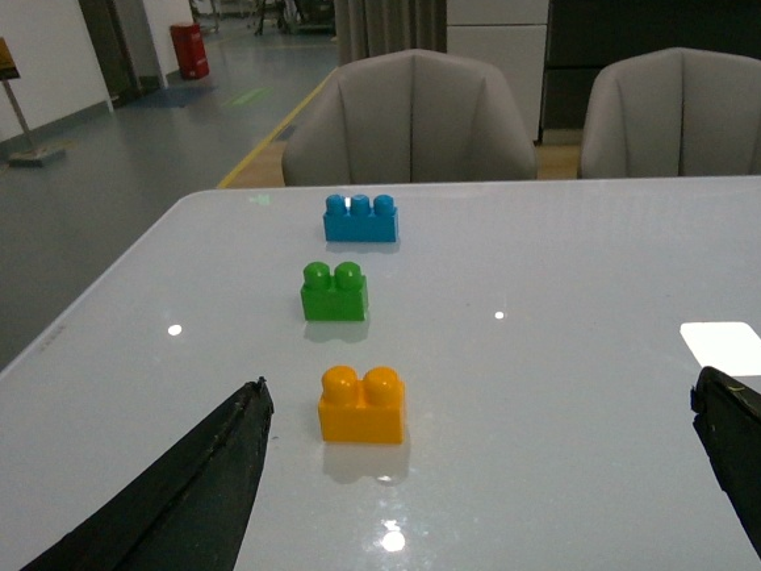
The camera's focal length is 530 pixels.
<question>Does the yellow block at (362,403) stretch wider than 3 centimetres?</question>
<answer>Yes.</answer>
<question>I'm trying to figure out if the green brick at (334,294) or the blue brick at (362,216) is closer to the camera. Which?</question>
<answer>green brick</answer>
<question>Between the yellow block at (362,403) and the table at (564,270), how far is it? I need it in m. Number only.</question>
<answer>0.341</answer>
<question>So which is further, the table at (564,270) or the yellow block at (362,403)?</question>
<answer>table</answer>
